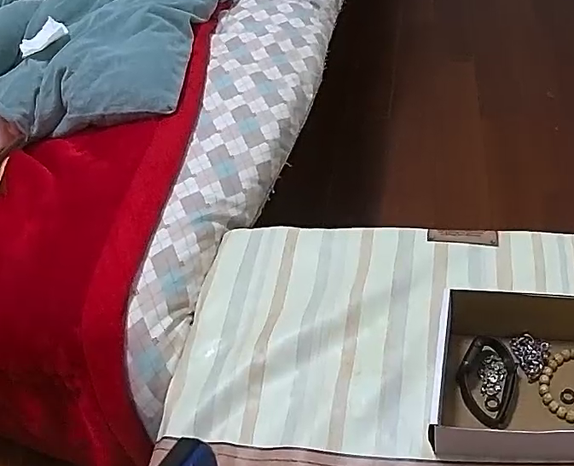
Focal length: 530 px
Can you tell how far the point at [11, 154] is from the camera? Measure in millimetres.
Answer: It's about 748 millimetres away.
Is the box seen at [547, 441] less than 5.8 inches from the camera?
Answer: No.
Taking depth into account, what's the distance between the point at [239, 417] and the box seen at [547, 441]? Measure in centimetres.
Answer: It's about 26.0 centimetres.
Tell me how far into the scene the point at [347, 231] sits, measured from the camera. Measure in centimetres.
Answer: 55.6 centimetres, roughly.
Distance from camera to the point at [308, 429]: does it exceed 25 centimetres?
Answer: Yes.
